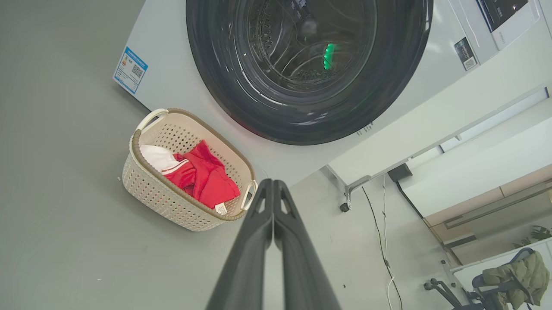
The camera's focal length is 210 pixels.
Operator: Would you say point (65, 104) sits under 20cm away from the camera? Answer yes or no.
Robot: No.
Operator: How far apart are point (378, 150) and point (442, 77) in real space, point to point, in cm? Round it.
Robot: About 67cm, straight-line.
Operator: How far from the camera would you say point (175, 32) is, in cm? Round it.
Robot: About 44cm from the camera.
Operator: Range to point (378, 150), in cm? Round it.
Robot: Depth: 106cm.
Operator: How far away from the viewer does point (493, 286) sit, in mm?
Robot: Point (493, 286) sits about 1337mm away.
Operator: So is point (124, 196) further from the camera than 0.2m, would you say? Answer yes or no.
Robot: Yes.
